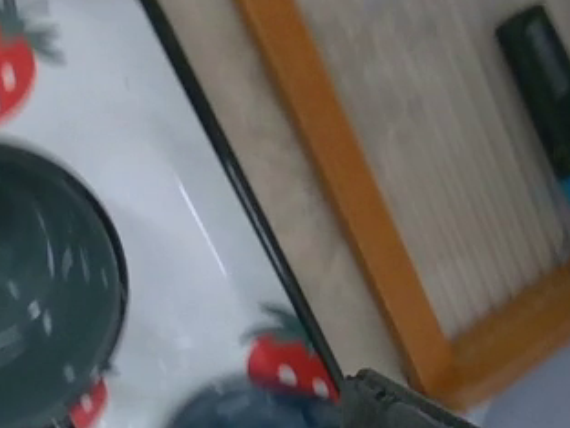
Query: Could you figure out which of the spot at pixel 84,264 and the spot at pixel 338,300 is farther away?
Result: spot at pixel 338,300
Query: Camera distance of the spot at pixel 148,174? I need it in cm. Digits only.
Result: 32.1
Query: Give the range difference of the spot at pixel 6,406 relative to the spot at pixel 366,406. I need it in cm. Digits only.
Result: 14.7
